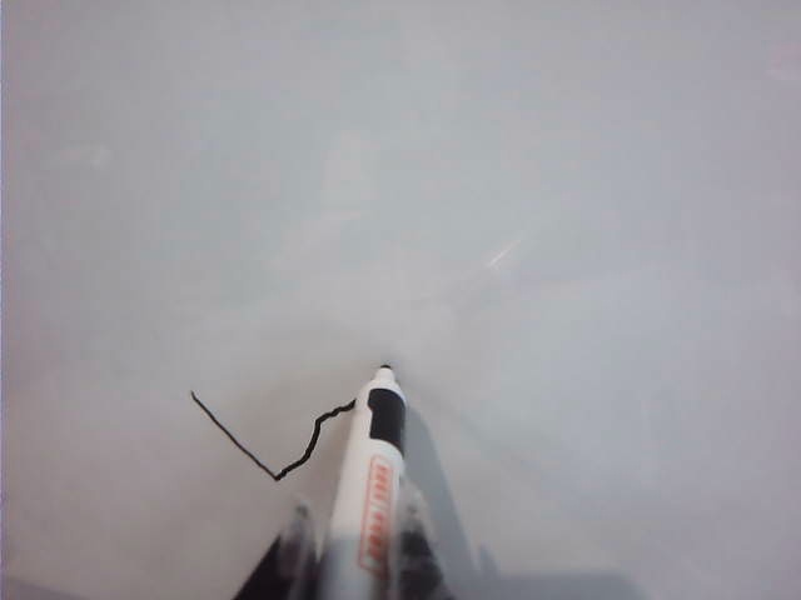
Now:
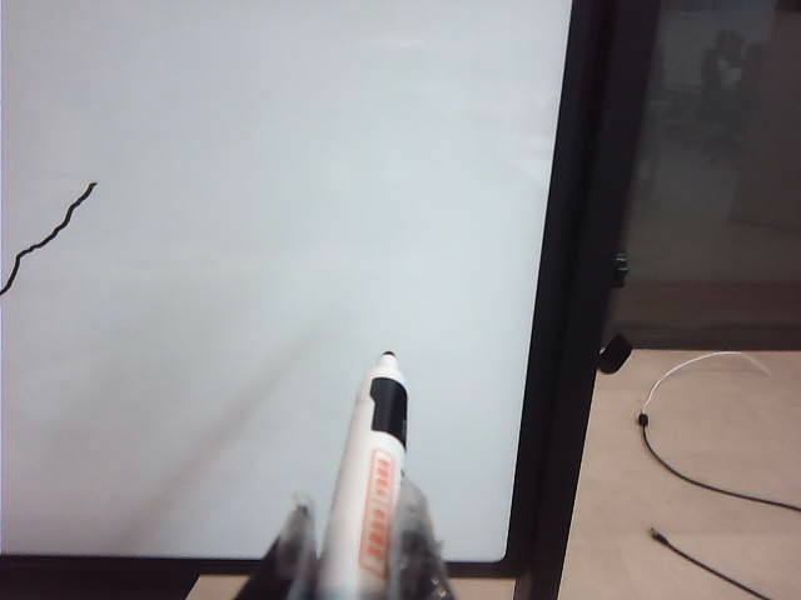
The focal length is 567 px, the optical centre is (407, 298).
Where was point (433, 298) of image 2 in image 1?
out of view
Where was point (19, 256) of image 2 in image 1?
[320, 424]
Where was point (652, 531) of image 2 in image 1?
out of view
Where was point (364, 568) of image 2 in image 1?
moved
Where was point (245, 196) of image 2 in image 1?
[701, 352]
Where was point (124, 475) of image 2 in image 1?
out of view
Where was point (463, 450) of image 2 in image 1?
out of view
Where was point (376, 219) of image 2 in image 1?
out of view
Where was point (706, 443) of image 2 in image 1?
out of view
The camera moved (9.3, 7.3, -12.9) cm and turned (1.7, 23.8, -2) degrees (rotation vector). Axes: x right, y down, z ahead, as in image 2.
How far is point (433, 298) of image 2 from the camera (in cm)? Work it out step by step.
Match in image 1: out of view, so can't triangulate
Estimated depth ≈ 31.6 cm
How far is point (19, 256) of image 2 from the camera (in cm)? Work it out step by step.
Match in image 1: (320, 424)
Lens distortion: small
Corrected for the turn = (320, 424) rotated by (-1.7, -23.8, 2) degrees = (38, 457)
Parallax in y = 457 − 256 = 201 px
Pixels from centre = 457 − 298 = 159 px
Depth = (focal length × move down − pixels from centre × move ahead) / parallax = (567 × 7.3 − 159 × (-12.9)) / 201 = (4139.1 − (-2051.1)) / 201 = 6190.2 / 201 = 30.8 cm
